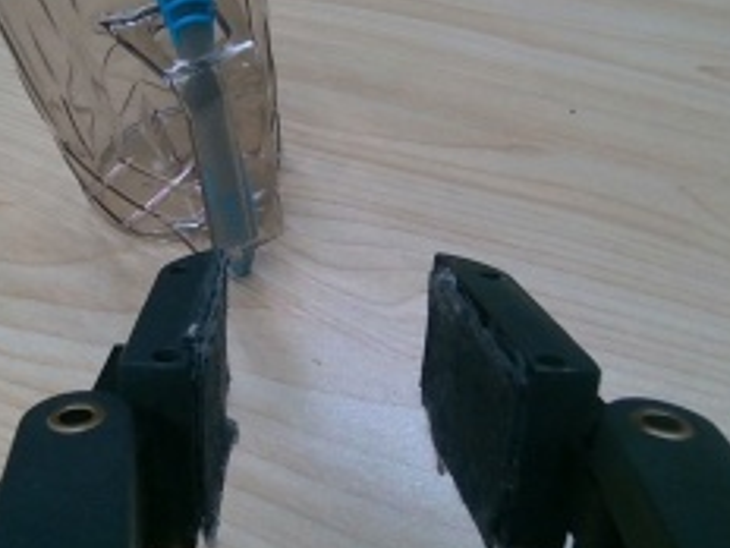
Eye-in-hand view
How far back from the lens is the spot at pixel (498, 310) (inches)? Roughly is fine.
The spot at pixel (498, 310) sits about 4 in away.
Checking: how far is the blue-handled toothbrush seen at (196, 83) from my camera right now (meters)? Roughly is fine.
Close to 0.14 m.
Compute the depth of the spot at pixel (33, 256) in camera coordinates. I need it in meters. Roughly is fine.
Depth: 0.22 m.
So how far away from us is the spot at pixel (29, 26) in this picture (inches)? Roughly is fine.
About 6 in.
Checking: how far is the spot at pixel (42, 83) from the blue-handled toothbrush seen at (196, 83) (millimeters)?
Estimated: 56 mm.
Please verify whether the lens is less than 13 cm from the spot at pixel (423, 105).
No.
